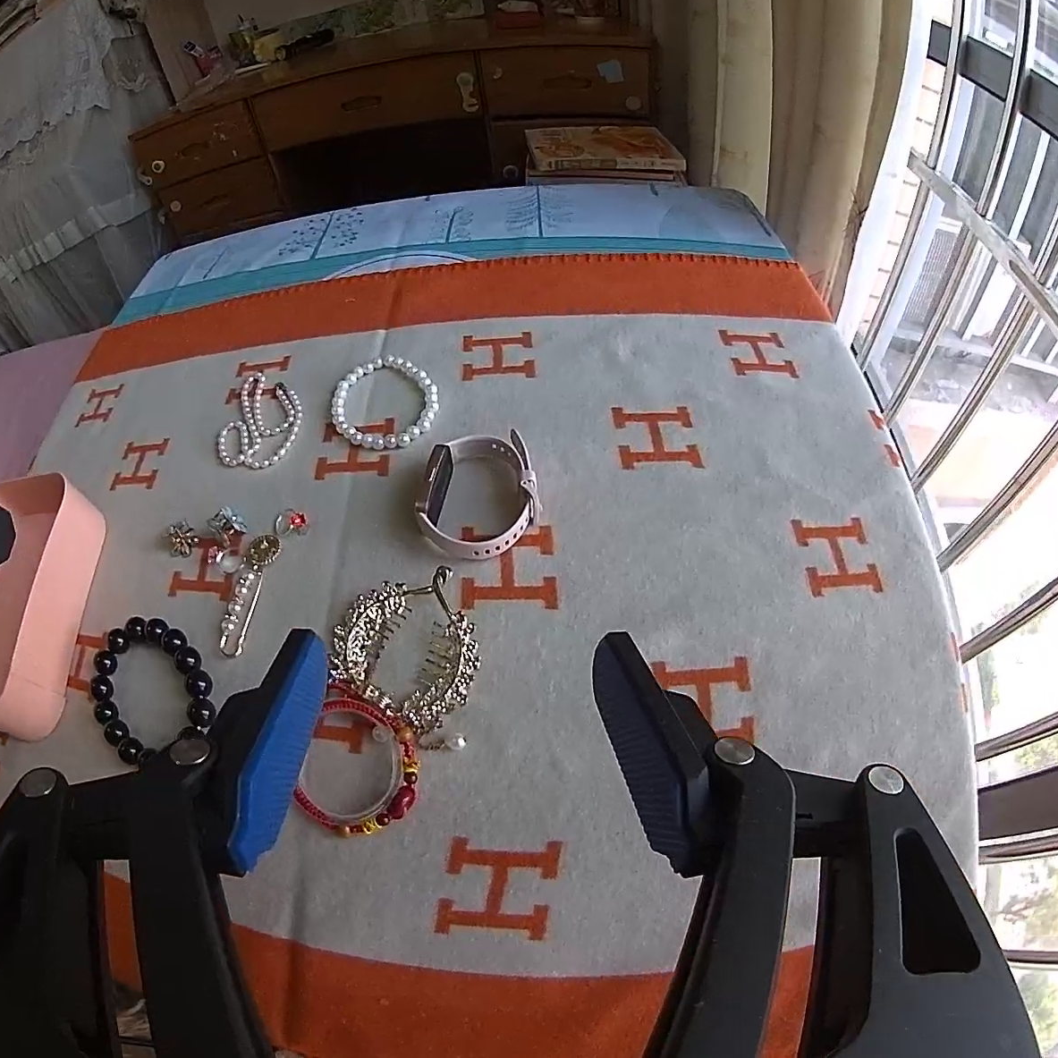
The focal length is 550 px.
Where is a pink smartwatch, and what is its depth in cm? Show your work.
Location: (469, 446)
Endpoints: (415, 508), (536, 487)
Size in the image = sqrt((536 - 415)**2 + (508 - 487)**2) = 123 px
Physical size ~ 6.1 cm
Distance from the camera = focal length * physical size / size in the image = 550 * 6.1 / 123 = 27.3 cm
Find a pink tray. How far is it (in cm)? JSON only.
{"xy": [3, 639], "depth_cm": 28.7}
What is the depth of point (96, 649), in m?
0.28
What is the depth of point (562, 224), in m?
0.42
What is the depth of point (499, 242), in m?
0.42
